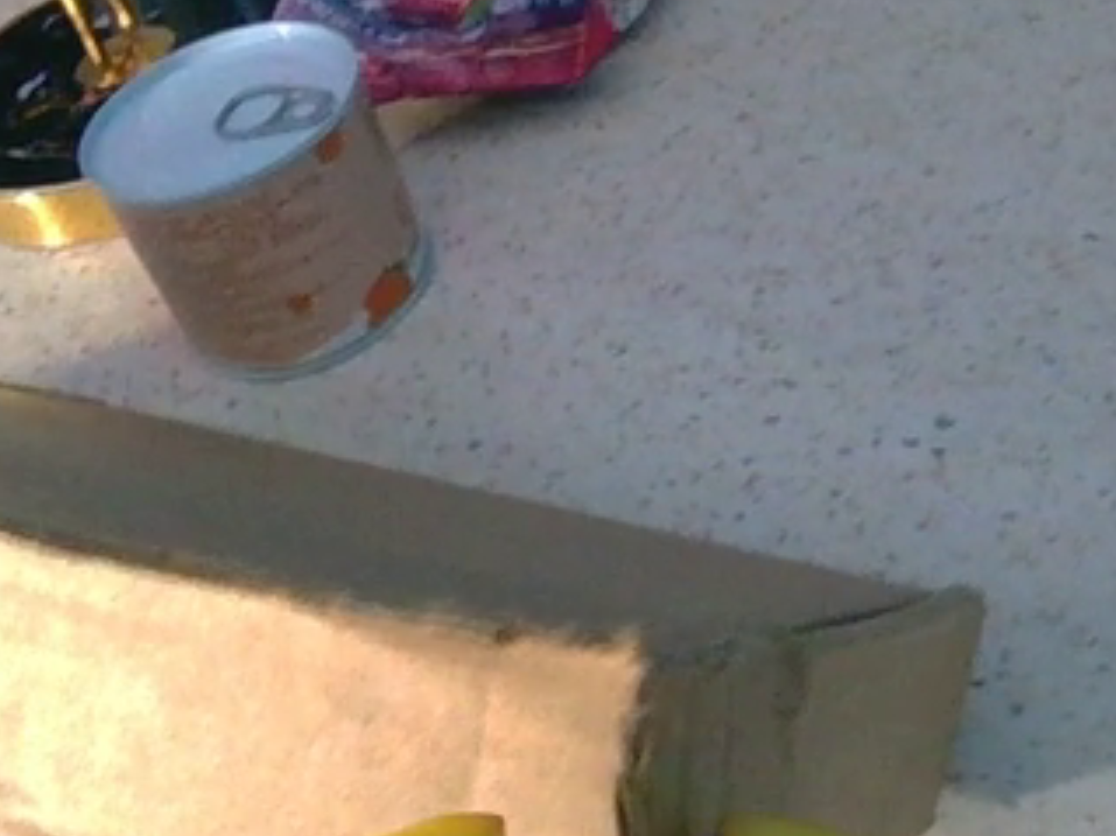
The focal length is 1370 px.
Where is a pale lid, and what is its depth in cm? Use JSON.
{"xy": [229, 103], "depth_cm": 35.1}
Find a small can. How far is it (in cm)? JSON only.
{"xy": [246, 173], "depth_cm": 32.5}
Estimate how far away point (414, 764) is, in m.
0.098
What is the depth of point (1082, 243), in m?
0.334
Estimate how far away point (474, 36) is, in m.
0.408
